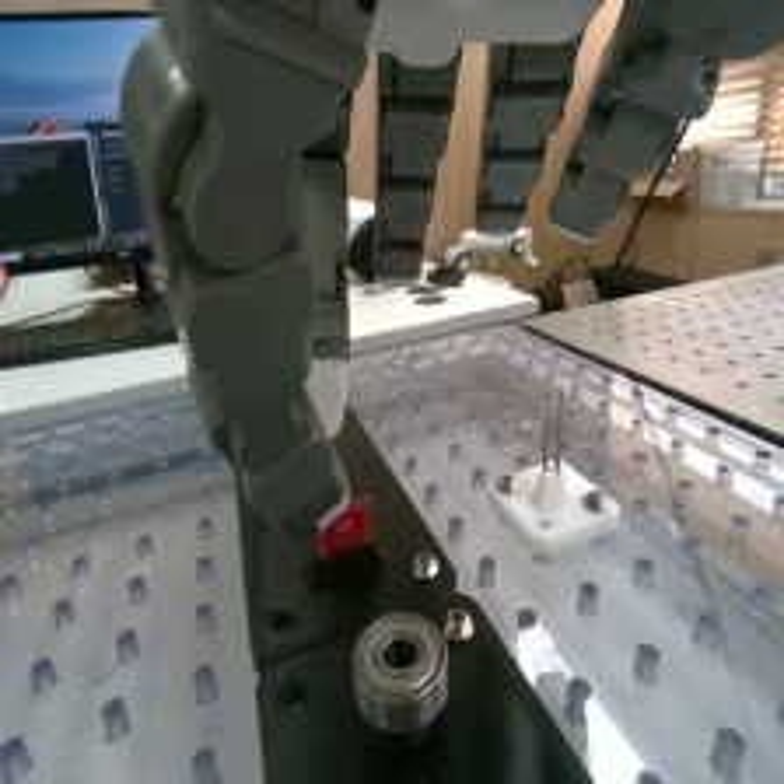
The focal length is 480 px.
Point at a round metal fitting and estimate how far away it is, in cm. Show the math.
Position in the image: (400, 663)
Edges: (355, 673), (446, 673)
Apparent size = 446 − 355 = 91 px
True size ≈ 2.1 cm
Depth = focal length × true size ÷ apparent size = 480 × 2.1 ÷ 91 = 11.1 cm
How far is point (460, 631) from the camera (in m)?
0.139
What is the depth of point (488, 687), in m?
0.124
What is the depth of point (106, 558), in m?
0.198
